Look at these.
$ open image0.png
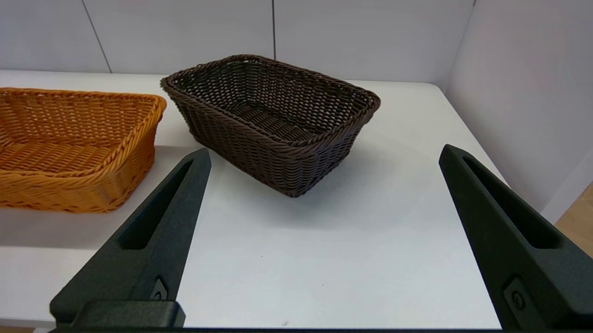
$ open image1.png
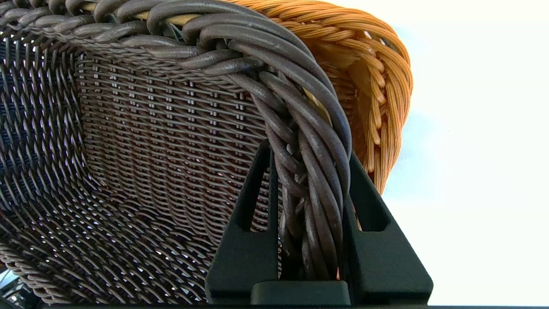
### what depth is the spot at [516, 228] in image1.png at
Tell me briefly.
24.0 cm or so.

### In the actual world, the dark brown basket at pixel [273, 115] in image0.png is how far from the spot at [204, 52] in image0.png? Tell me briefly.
That's roughly 28.0 cm.

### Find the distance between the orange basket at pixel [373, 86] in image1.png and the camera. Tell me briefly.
Looks like 12.0 cm.

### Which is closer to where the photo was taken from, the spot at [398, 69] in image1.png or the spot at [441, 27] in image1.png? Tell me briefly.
The spot at [398, 69] in image1.png is nearer.

